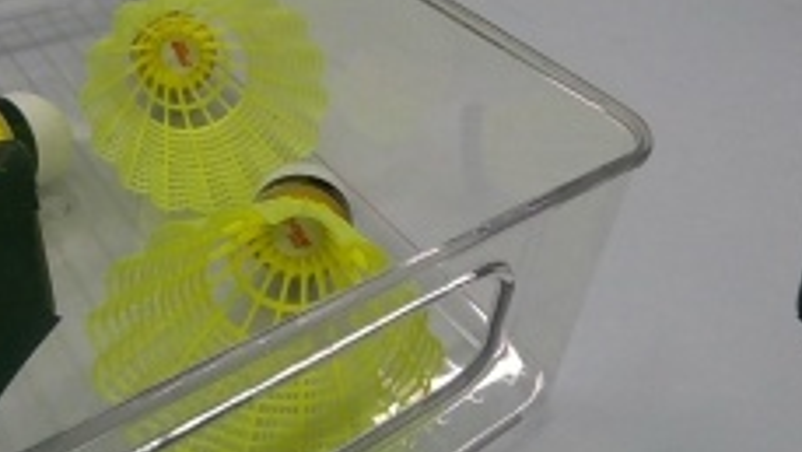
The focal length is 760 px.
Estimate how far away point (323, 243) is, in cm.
16.8
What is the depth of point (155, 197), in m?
0.211
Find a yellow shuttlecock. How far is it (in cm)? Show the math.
Location: (201, 96)
Edge pixels: (111, 160), (299, 14)
Apparent size = sqrt((299 - 111)^2 + (160 - 14)^2) = 238 px
True size ≈ 6.5 cm
Depth = focal length * true size / apparent size = 760 * 6.5 / 238 = 20.8 cm
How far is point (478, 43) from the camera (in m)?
0.158
